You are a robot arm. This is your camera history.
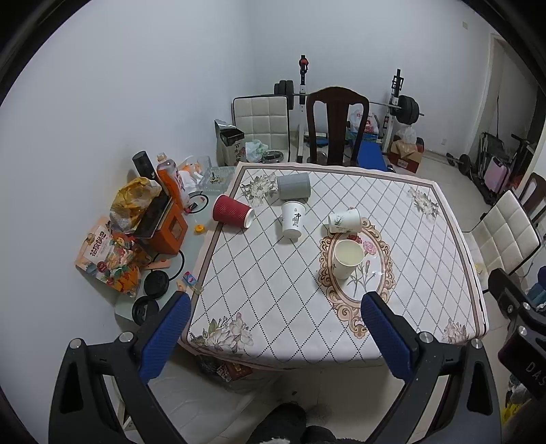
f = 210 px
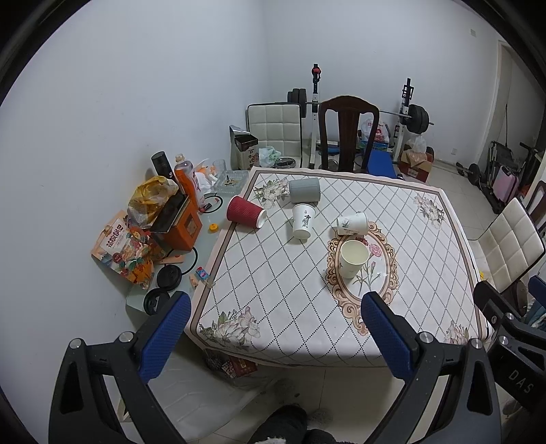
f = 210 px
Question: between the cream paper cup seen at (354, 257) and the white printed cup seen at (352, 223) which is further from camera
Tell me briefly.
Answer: The white printed cup, it's more distant.

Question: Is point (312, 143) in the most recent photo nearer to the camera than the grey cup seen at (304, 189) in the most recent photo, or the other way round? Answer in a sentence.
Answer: The grey cup seen at (304, 189) in the most recent photo is nearer.

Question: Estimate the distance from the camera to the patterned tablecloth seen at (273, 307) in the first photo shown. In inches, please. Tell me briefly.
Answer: About 18.7 in.

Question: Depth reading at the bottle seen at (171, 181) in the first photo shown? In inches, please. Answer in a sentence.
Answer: The bottle seen at (171, 181) in the first photo shown sits about 23.7 in away.

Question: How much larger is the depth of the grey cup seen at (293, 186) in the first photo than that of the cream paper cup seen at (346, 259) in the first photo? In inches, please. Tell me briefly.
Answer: Around 7.5 in deeper.

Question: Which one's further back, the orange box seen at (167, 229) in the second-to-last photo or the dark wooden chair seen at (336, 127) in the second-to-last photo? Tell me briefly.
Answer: That would be the dark wooden chair.

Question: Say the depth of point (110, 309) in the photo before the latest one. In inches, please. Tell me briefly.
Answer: 18.6 in or so.

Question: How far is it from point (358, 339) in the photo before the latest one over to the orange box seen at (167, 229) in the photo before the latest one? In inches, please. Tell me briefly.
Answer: Roughly 22.5 in in a straight line.

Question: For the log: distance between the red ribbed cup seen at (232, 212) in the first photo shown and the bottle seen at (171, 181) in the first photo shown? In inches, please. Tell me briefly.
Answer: About 9.3 in, straight-line.

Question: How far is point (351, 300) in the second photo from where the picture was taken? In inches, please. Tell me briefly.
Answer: Close to 19.0 in.

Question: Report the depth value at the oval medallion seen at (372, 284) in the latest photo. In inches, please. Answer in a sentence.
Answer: The camera is 19.9 in from the oval medallion seen at (372, 284) in the latest photo.

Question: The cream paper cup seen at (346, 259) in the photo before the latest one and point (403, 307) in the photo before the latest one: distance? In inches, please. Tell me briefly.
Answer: Looks like 8.3 in.

